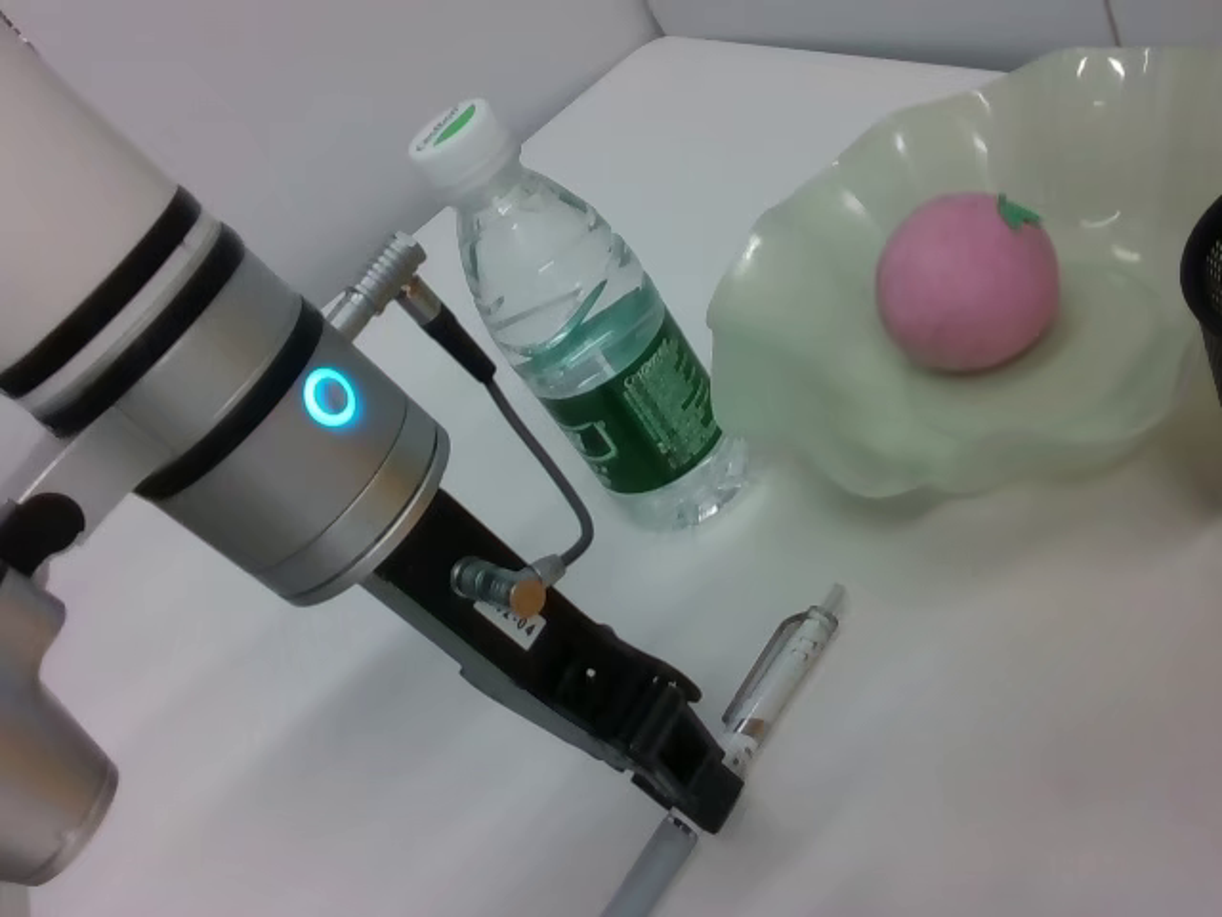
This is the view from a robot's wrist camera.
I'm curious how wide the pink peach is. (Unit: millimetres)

Approximately 63 mm.

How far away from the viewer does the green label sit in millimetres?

It's roughly 416 mm from the lens.

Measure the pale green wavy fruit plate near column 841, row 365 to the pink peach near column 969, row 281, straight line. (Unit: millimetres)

About 72 mm.

